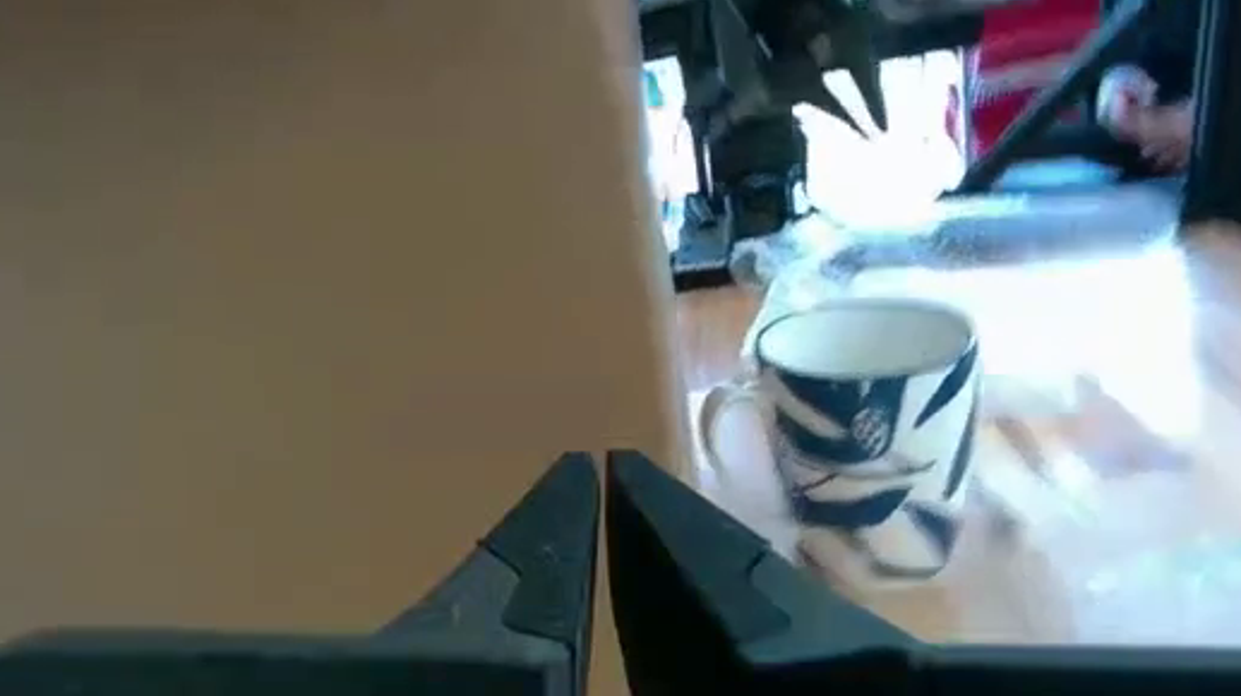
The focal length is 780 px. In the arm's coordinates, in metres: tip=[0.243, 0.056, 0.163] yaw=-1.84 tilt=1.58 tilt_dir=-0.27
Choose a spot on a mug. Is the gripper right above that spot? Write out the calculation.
Mug: at (862, 390)
Spot straight below the gripper: below the picture
Offset right in the picture: about 0.094 m
Offset up in the picture: about 0.153 m
Picture right, in the arm's axes = (cos(yaw), sin(yaw)) = (cos(-1.84), sin(-1.84)) = (-0.266, -0.964)
Picture up, in the arm's axes = (-sin(yaw), cos(yaw)) = (0.964, -0.266)
Move = offset right * picture right + offset up * picture up = 0.094 * (-0.266, -0.964) + 0.153 * (0.964, -0.266) = (0.122, -0.131) m
New position = tip + move = (0.243, 0.056) + (0.122, -0.131) = (0.365, -0.075) m
Distance to move = sqrt(0.122^2 + (-0.131)^2) = 0.179 m
Lined up (within 0.02 m)? 0.179 >= 0.02, so no
